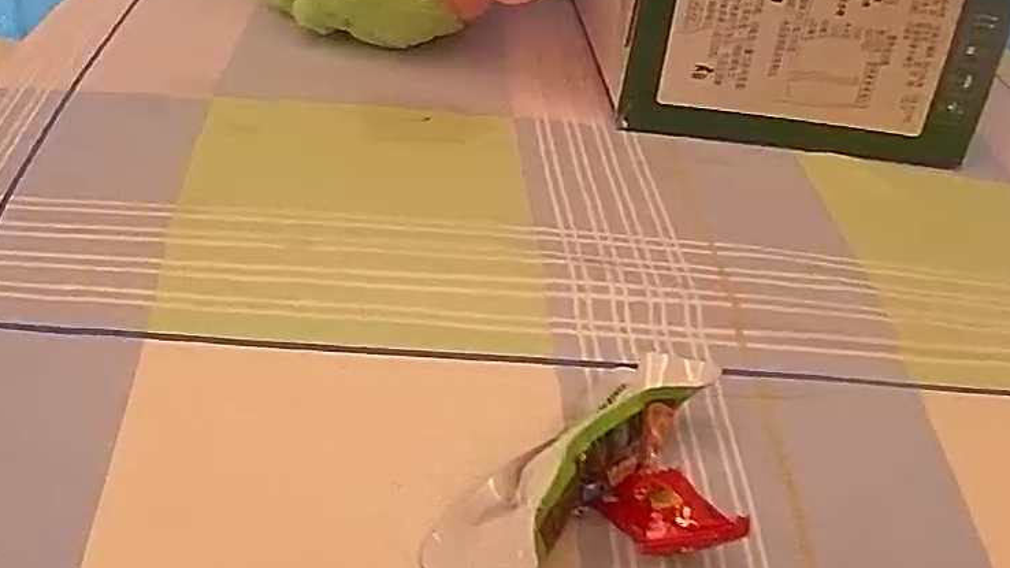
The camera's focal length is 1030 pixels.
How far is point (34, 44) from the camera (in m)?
0.514
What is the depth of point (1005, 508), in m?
0.345
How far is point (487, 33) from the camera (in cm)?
57.3
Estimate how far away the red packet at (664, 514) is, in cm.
31.6
